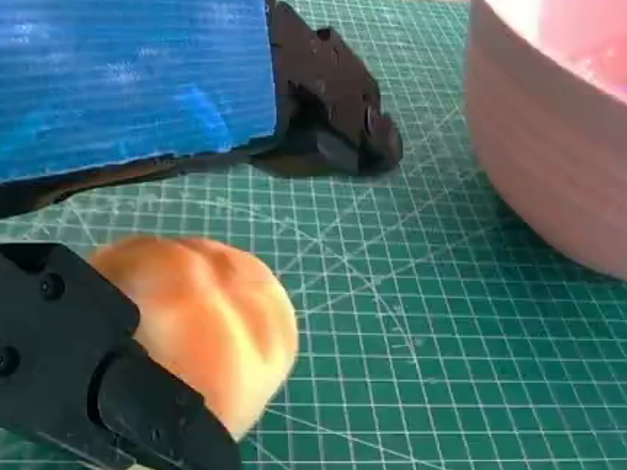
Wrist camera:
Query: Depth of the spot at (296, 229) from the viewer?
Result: About 9.7 inches.
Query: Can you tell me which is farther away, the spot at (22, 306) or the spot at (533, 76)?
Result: It's the spot at (533, 76).
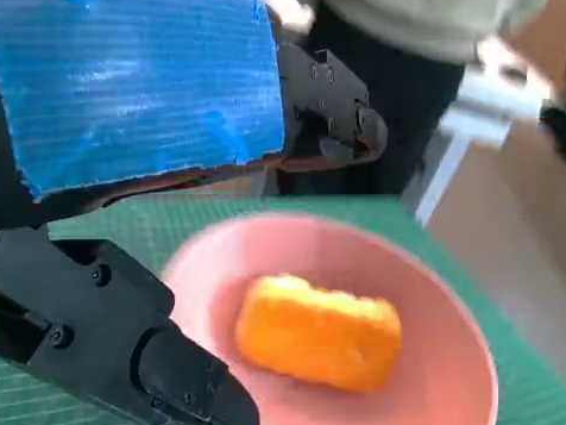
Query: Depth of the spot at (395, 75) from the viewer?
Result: About 32.5 inches.
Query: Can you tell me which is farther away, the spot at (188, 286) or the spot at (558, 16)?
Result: It's the spot at (558, 16).
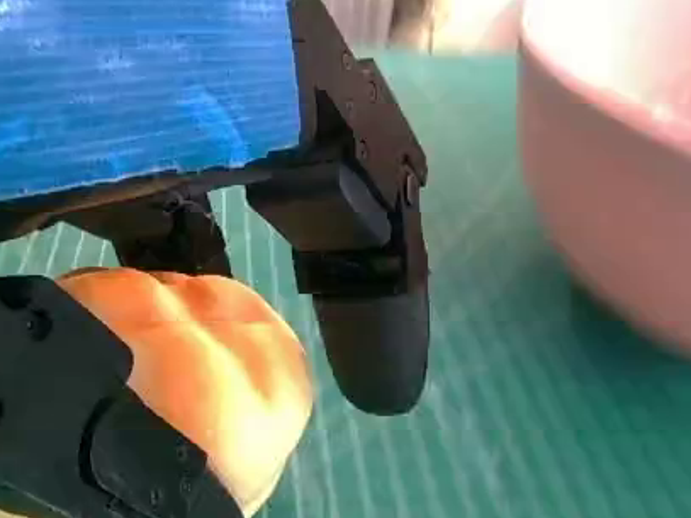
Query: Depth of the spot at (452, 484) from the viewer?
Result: About 7.7 inches.
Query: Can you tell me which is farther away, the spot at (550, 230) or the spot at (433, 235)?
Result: It's the spot at (433, 235).
